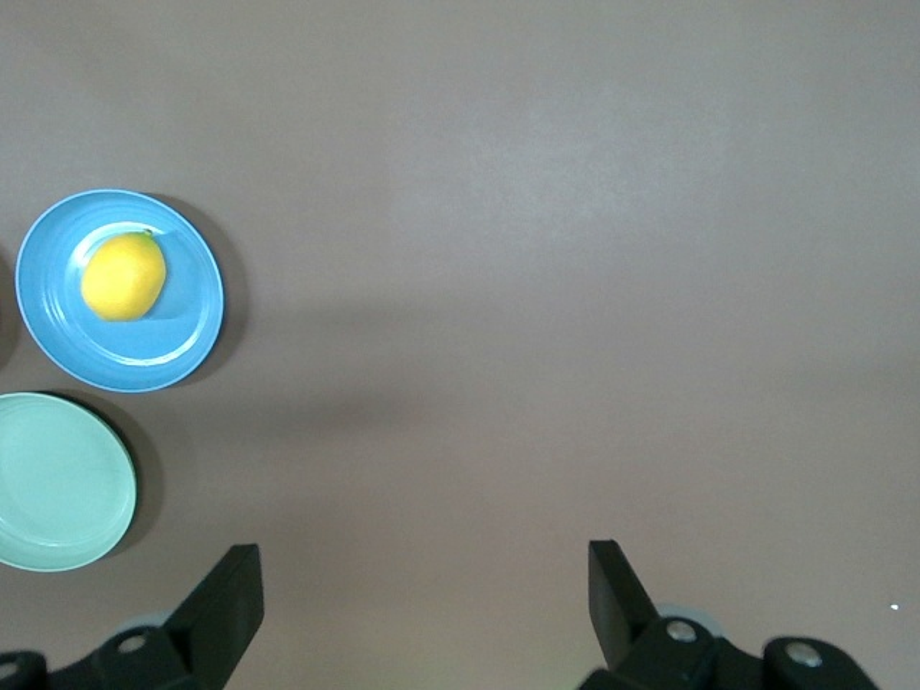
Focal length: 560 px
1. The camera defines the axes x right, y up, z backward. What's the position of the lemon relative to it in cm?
-31.0, 6.2, -50.2
